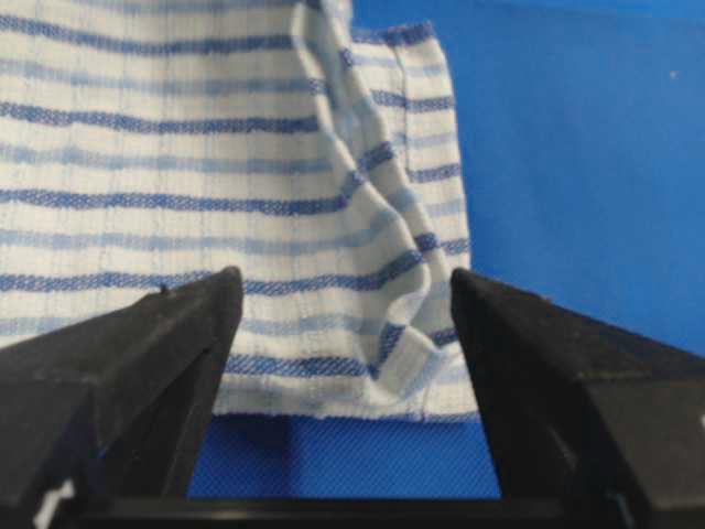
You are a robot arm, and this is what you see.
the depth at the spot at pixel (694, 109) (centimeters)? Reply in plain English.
I'd say 26.5 cm.
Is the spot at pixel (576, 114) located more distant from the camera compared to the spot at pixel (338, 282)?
yes
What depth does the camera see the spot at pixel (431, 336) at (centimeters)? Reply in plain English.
That's 20.0 cm.
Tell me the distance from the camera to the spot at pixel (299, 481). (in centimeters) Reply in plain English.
19.6 cm or so.
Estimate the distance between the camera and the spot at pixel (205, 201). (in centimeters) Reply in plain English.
The depth is 21.6 cm.
